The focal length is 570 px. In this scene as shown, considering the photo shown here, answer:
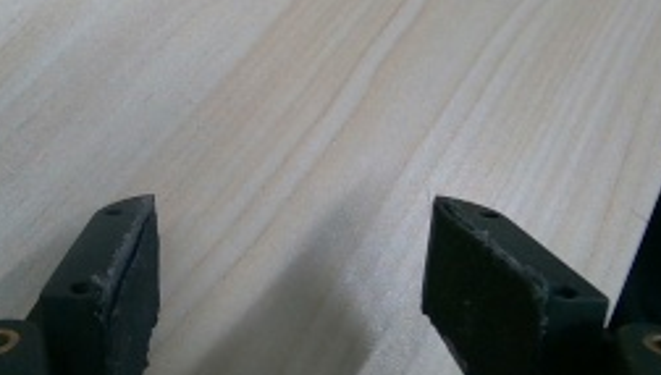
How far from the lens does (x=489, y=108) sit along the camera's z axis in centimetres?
15.6

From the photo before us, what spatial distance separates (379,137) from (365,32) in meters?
0.029

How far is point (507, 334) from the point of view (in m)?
0.077

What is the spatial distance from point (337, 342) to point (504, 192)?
0.059 metres

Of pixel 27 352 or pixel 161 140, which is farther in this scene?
pixel 161 140

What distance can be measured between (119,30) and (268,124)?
1.58 inches

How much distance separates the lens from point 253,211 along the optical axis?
12.3 centimetres

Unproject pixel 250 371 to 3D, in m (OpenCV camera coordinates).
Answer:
(-0.016, 0.037, 0.112)

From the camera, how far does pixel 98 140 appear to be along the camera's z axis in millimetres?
115

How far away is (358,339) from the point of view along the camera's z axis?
12.3 cm

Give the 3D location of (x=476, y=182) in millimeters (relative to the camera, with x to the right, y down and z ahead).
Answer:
(35, -1, 147)

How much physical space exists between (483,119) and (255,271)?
0.244 feet

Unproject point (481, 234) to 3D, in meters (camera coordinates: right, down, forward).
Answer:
(0.021, 0.007, 0.085)

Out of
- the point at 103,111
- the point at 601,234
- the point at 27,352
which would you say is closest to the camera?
the point at 27,352

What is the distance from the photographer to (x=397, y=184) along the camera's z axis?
0.139 m

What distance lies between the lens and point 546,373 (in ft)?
0.234

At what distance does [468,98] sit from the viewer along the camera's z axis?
15.5 centimetres

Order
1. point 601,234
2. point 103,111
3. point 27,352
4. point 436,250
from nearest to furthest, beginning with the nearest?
point 27,352
point 436,250
point 103,111
point 601,234

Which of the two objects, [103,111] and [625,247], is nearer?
[103,111]

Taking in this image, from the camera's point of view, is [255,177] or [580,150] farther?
[580,150]

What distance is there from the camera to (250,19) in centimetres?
13.8

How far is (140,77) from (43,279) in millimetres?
49

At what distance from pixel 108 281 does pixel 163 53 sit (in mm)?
73
